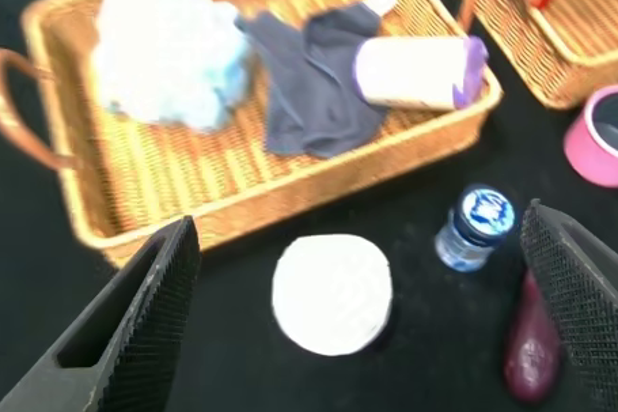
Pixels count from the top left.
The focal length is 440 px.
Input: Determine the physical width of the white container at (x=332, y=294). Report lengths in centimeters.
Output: About 10.6 centimeters.
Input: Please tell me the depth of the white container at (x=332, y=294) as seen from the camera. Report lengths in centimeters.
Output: About 37.9 centimeters.
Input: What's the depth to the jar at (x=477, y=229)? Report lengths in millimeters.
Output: About 340 millimeters.
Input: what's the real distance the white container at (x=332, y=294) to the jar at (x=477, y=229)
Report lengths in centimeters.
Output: About 13.1 centimeters.
